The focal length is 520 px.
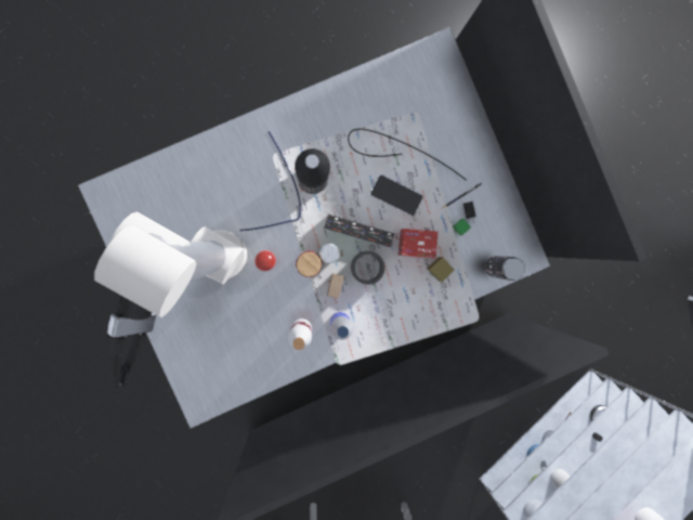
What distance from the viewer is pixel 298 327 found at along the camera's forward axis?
4.507 ft

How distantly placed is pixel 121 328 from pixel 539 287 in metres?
1.716

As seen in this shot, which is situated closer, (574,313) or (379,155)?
(379,155)

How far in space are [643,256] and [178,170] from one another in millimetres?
1239

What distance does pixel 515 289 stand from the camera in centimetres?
220.1

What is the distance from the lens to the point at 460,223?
1.502m

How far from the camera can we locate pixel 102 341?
2.107 metres

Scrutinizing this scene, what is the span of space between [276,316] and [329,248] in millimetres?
283

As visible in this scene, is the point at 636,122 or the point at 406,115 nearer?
the point at 406,115

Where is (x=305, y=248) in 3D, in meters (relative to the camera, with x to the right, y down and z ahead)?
(-0.118, -0.033, 1.512)

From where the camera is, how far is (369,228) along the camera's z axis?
1478 mm

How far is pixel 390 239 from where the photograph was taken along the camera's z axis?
58.34 inches

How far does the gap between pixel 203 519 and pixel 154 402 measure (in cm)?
52.5

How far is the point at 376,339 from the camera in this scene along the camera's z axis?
5.024ft

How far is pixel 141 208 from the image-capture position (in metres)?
1.483

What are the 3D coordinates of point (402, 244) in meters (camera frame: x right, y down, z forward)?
(0.157, -0.044, 1.466)

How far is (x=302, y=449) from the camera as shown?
5.573 ft

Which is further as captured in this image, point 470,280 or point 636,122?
point 636,122

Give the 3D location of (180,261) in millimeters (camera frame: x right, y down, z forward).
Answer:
(-267, 3, 838)

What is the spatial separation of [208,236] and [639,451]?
1.501 metres

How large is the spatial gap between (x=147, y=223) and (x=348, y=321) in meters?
0.589
